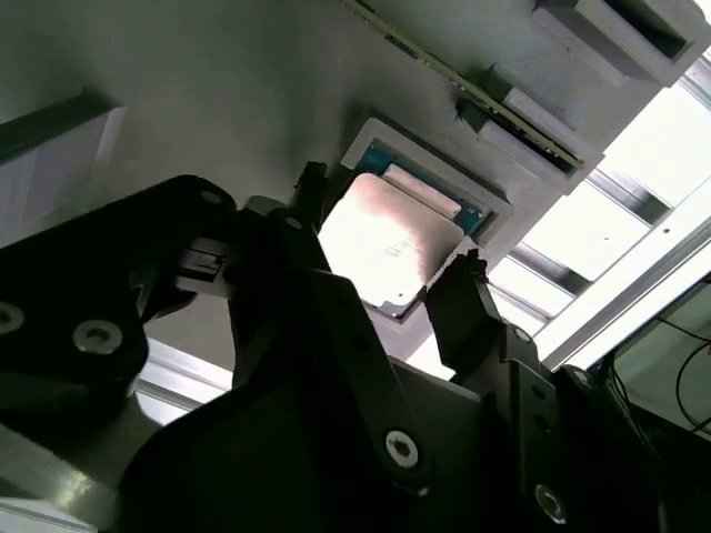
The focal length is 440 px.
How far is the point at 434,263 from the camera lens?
0.504 feet

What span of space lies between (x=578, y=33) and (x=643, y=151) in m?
0.055

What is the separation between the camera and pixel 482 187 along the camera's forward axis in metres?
0.145

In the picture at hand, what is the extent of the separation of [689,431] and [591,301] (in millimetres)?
1535

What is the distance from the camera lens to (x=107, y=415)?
0.061 meters

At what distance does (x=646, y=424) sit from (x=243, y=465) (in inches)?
67.75

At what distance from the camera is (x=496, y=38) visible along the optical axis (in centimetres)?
12.9

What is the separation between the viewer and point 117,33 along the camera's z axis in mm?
130

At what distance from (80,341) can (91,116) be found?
99 mm

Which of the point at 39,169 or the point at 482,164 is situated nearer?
the point at 39,169

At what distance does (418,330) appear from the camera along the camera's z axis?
0.620 feet

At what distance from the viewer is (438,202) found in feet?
0.476

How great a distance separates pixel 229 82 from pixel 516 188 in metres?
0.101

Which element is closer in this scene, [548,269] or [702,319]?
[548,269]

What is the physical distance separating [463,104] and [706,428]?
1.648 meters

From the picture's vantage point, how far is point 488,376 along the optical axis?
104 millimetres

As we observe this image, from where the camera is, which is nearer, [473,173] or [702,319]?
[473,173]

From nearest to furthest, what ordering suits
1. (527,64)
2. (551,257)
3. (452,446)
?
1. (452,446)
2. (527,64)
3. (551,257)

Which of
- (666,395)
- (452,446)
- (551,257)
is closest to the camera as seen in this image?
(452,446)

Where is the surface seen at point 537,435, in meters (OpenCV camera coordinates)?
(0.033, 0.031, 0.079)

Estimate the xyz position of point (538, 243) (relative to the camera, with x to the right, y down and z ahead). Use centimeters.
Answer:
(7.3, -0.8, 17.4)

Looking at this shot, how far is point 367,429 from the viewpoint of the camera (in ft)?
0.204

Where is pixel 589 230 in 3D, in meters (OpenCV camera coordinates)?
(0.092, -0.013, 0.171)
